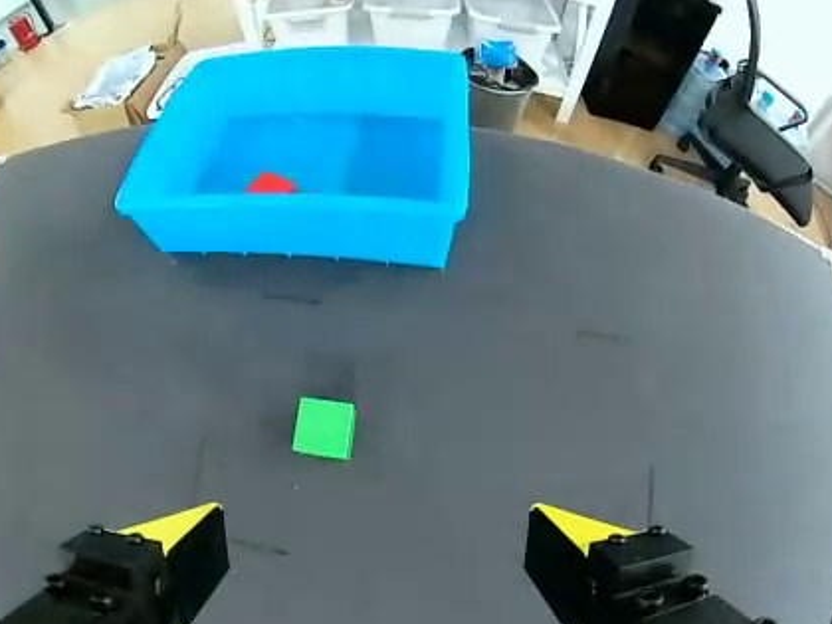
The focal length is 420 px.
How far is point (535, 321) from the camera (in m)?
0.264
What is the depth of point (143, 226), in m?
0.239
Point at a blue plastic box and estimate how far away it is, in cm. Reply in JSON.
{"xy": [302, 207], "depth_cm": 21.4}
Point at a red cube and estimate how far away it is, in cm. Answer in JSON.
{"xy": [272, 183], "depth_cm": 25.8}
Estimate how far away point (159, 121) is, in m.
0.236
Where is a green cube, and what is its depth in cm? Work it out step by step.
Location: (325, 428)
Edge pixels: (294, 425), (354, 431)
Size in the image = √((354 − 294)² + (431 − 425)²) = 60 px
Physical size ≈ 3.2 cm
Distance = focal length × physical size ÷ size in the image = 420 × 3.2 ÷ 60 = 22.4 cm
